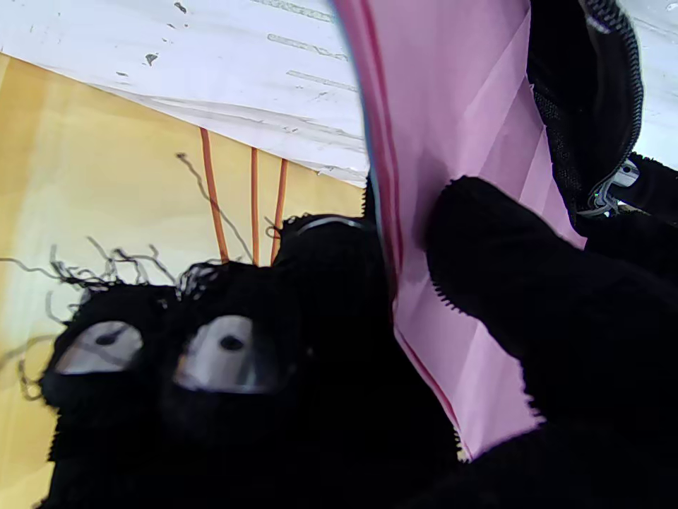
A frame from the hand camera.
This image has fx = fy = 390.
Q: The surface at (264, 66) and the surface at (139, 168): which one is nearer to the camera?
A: surface at (264, 66)
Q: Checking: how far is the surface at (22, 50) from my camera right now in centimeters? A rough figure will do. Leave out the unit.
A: 36
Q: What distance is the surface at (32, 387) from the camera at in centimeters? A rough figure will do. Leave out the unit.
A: 34
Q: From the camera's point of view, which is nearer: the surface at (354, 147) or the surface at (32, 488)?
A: surface at (32, 488)
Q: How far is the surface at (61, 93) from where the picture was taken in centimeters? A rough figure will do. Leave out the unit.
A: 41
